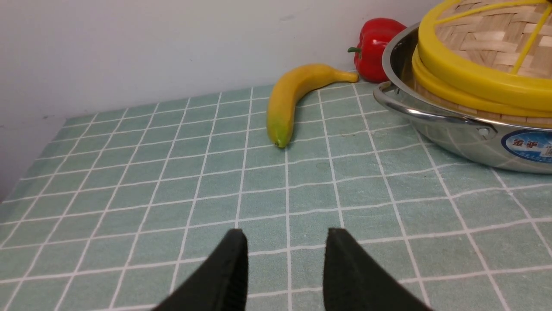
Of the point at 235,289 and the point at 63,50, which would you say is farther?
the point at 63,50

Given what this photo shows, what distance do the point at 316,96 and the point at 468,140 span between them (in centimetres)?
22.0

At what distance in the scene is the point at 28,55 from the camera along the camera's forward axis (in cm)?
50.9

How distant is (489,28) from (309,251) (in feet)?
0.861

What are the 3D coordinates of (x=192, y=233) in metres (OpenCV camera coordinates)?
(-0.075, 0.065, 0.344)

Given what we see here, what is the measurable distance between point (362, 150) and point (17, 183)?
39.1 cm

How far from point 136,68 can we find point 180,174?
200mm

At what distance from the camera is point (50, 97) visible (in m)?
0.548

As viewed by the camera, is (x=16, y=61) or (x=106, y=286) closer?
(x=106, y=286)

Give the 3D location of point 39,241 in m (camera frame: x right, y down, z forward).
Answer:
(-0.223, 0.076, 0.366)

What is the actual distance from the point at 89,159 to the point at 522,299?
0.449 m

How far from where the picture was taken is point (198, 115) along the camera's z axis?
512 millimetres

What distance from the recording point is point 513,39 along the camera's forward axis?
1.130ft

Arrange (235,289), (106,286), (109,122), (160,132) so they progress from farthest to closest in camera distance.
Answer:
(109,122), (160,132), (106,286), (235,289)

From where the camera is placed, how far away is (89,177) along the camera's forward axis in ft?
1.433

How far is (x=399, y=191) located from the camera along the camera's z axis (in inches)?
13.69

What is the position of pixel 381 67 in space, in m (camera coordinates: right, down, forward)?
(0.128, -0.115, 0.485)

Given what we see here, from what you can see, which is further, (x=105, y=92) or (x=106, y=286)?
(x=105, y=92)

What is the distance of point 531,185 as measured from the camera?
32.9 centimetres

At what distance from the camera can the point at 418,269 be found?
28.3cm

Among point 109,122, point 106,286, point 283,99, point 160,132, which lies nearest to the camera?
point 106,286

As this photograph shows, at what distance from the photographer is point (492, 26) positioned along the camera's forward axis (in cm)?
36.0

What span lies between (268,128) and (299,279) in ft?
0.622
